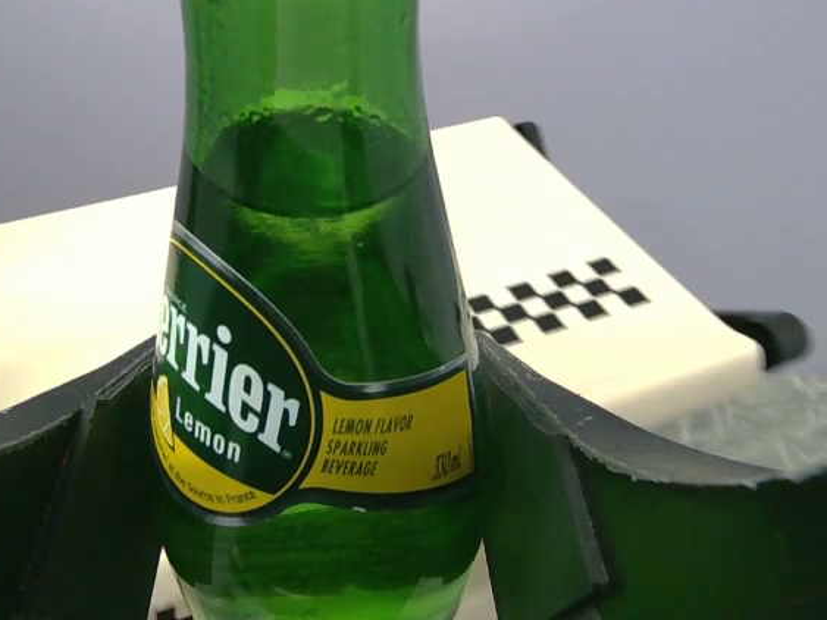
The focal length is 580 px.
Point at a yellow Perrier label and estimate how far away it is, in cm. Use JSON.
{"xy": [260, 435], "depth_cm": 7.4}
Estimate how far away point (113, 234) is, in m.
0.355
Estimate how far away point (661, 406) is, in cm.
25.4
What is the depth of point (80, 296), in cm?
31.5
